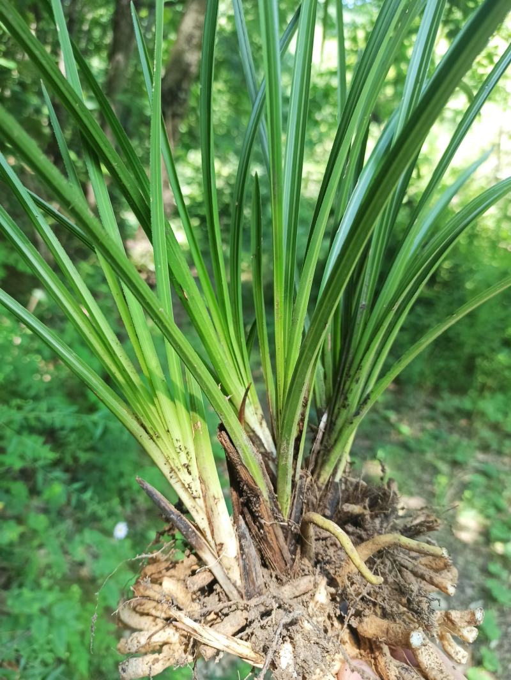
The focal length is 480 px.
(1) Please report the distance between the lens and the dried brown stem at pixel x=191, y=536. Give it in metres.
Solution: Roughly 0.241 m.
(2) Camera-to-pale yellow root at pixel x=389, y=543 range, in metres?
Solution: Depth: 0.255 m.
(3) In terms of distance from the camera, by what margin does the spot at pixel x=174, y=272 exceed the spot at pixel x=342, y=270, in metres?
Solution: The spot at pixel x=174, y=272 is 0.046 m farther back.
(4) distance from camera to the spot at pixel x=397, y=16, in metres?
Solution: The camera is 0.205 m from the spot at pixel x=397, y=16.
